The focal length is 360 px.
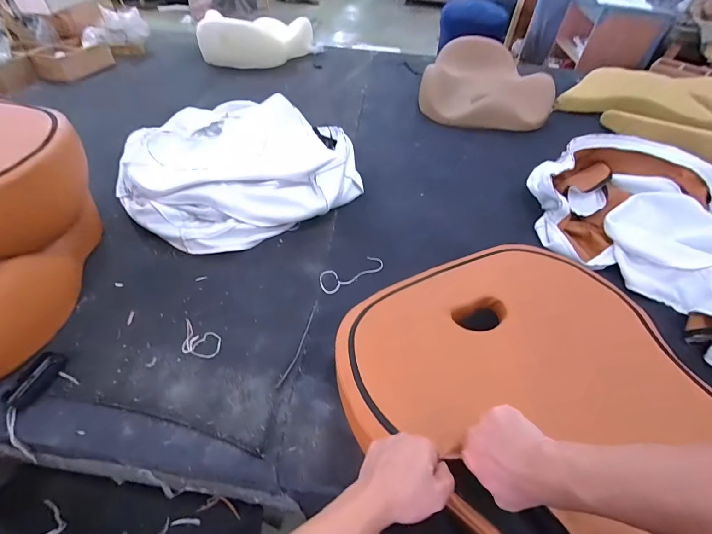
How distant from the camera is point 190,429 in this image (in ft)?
2.156

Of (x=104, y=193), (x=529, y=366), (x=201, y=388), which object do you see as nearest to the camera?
(x=201, y=388)

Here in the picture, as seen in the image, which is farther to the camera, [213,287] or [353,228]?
[353,228]

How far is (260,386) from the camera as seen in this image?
715mm

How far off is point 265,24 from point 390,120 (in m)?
1.103

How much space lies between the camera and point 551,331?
2.443 ft

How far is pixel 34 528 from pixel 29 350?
0.382 meters

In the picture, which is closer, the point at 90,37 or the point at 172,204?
the point at 172,204

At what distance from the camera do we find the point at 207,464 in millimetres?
620

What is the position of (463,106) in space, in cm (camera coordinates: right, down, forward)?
(48.9, -73.6, 162.5)

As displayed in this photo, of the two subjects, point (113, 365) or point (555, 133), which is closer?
point (113, 365)

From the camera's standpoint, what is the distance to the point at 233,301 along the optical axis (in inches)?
33.34

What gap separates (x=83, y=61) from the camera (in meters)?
1.711

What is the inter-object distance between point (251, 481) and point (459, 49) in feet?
5.864

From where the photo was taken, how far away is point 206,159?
3.517 feet

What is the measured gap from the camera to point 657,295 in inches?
34.55

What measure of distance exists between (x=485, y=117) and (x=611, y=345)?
129.7 centimetres

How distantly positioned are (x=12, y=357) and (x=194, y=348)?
32.5 cm

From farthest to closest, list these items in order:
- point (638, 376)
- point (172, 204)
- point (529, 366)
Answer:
point (172, 204), point (529, 366), point (638, 376)

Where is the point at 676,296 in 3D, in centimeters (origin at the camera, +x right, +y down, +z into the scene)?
(75.9, 6.9, 84.2)

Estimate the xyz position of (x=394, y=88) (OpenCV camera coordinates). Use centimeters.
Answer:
(20.0, -93.0, 185.2)

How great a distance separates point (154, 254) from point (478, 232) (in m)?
0.918

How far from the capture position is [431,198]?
44.96 inches
